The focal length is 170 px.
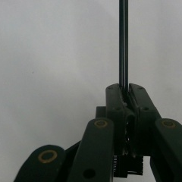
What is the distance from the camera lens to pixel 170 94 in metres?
0.157

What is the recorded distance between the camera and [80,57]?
173 millimetres

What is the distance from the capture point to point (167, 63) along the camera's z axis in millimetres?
160

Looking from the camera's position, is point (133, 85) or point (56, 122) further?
point (56, 122)

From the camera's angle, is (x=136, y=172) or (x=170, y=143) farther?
(x=136, y=172)

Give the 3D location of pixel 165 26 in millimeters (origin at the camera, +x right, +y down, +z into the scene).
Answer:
(78, -67, 164)

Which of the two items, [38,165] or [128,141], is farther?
[128,141]

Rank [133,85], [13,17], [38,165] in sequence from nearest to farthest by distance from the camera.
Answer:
[38,165]
[133,85]
[13,17]

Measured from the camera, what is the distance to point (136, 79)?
6.41 inches

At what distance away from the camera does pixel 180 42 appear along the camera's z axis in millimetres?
161

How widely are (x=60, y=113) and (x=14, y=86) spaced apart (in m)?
0.056

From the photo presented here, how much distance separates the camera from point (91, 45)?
0.567 ft

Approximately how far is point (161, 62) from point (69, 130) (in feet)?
0.378

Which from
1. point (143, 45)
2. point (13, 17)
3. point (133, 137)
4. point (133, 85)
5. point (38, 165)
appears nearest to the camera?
point (38, 165)

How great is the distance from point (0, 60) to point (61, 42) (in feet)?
0.222

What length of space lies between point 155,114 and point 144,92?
2.0cm

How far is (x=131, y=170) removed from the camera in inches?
3.47

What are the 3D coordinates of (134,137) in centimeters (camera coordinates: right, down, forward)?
(2.2, 2.3, 7.9)

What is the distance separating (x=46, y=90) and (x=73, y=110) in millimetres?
35

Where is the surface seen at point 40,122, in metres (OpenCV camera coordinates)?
(-0.050, 0.032, 0.172)

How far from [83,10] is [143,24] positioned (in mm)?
66

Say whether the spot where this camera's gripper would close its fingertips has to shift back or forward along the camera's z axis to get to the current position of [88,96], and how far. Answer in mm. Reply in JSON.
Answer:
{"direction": "forward", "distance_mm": 57}

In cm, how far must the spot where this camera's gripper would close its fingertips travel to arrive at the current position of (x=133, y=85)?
1.3

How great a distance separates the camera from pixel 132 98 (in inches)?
3.60

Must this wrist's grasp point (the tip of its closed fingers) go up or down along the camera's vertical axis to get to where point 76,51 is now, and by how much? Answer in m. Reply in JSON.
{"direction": "up", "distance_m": 0.048}

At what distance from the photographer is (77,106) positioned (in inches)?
6.62

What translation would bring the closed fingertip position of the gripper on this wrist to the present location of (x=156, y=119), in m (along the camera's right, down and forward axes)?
(0.010, 0.007, -0.035)
